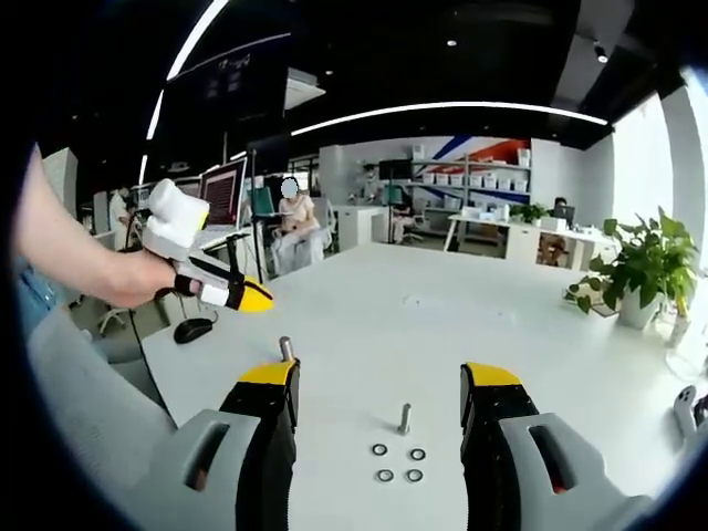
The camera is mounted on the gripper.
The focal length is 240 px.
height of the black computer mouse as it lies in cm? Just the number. 2.9
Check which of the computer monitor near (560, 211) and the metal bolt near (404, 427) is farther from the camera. computer monitor
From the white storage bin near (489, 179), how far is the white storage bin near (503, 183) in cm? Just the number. 39.2
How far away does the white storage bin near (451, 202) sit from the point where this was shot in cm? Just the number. 571.9
